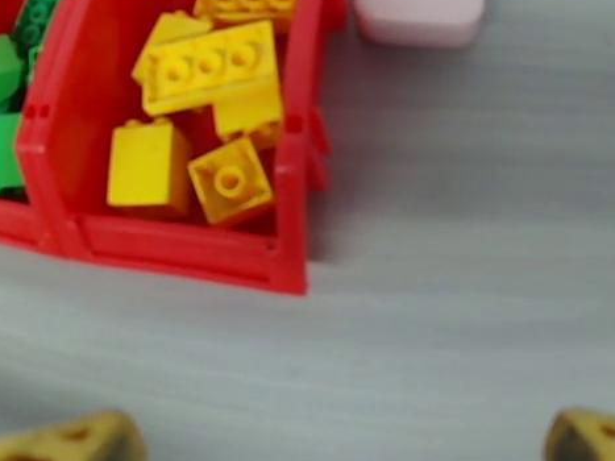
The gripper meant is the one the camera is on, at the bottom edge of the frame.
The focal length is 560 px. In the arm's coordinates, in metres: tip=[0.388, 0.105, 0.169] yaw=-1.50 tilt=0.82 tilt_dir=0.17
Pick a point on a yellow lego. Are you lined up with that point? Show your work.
Yellow lego: pixel (231, 185)
Where the gripper would land if it went straight down: (395, 393)
Error right in the image ≈ -0.073 m
Error up in the image ≈ 0.096 m
Image right, in the arm's axes = (cos(yaw), sin(yaw)) = (cos(-1.50), sin(-1.50)) = (0.071, -0.997)
Image up, in the arm's axes = (-sin(yaw), cos(yaw)) = (0.997, 0.071)
Move = error right × image right + error up × image up = -0.073 × (0.071, -0.997) + 0.096 × (0.997, 0.071) = (0.091, 0.080) m
Goal = tip + move = (0.388, 0.105) + (0.091, 0.080) = (0.479, 0.185) m
Length of the move = √(0.091² + 0.080²) = 0.121 m
Lined up (within 0.02 m)? 0.121 ≥ 0.02, so no
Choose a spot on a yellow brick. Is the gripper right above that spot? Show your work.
Yellow brick: pixel (191, 74)
Where the gripper would land if it went straight down: (395, 393)
Error right in the image ≈ -0.087 m
Error up in the image ≈ 0.141 m
Image right, in the arm's axes = (cos(yaw), sin(yaw)) = (cos(-1.50), sin(-1.50)) = (0.071, -0.997)
Image up, in the arm's axes = (-sin(yaw), cos(yaw)) = (0.997, 0.071)
Move = error right × image right + error up × image up = -0.087 × (0.071, -0.997) + 0.141 × (0.997, 0.071) = (0.134, 0.097) m
Goal = tip + move = (0.388, 0.105) + (0.134, 0.097) = (0.522, 0.202) m
Length of the move = √(0.134² + 0.097²) = 0.165 m
Lined up (within 0.02 m)? 0.165 ≥ 0.02, so no
